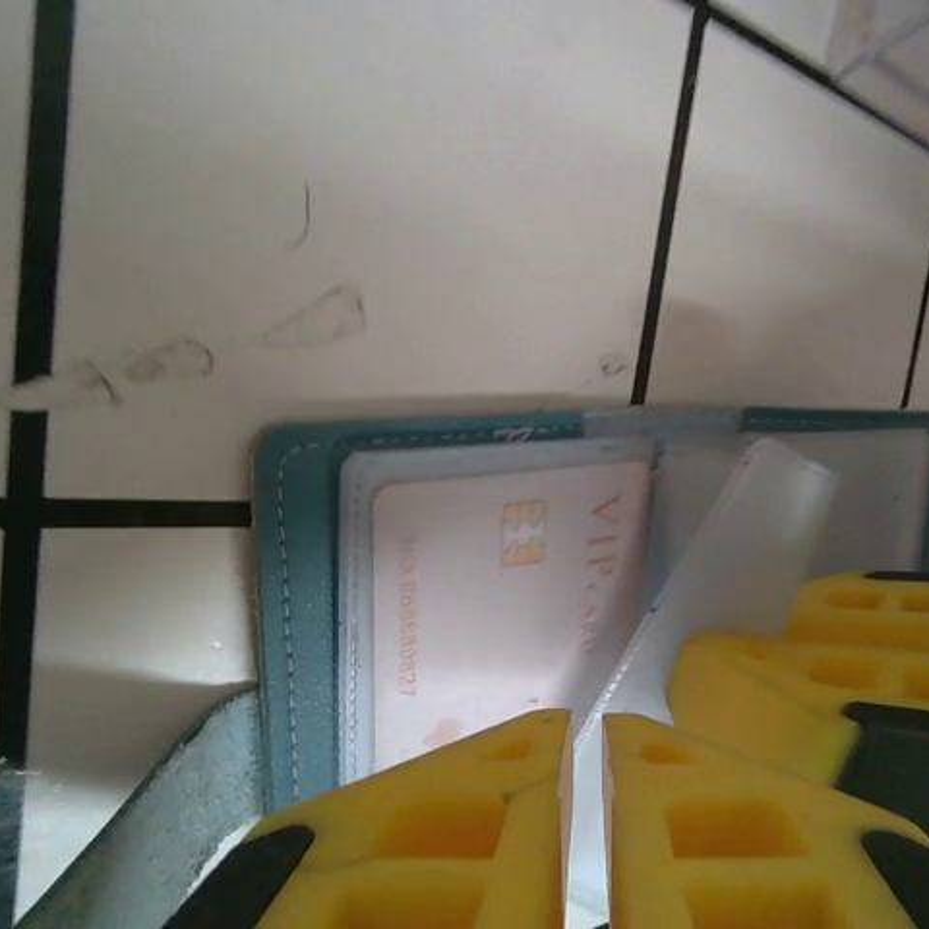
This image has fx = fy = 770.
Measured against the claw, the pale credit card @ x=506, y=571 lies left.
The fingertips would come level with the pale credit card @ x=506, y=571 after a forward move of 4.7 cm.
